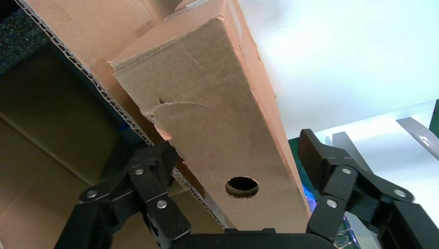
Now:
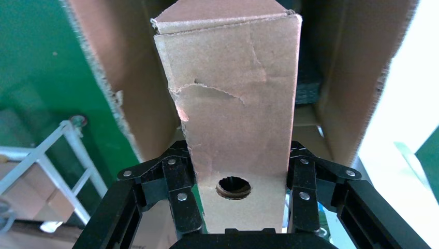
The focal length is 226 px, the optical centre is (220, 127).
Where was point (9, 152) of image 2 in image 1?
out of view
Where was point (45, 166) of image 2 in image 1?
out of view
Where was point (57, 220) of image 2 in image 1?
out of view
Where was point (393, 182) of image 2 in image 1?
[406, 173]
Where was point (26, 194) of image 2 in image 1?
out of view
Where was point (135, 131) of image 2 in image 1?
out of view
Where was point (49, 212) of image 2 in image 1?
out of view
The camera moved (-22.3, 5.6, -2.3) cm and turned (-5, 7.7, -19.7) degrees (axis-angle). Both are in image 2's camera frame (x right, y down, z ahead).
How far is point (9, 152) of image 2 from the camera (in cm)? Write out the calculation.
In image 1: out of view, so can't triangulate
Depth by eye: about 110.4 cm
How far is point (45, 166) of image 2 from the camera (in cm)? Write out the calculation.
In image 1: out of view, so can't triangulate
Depth by eye: about 113.9 cm
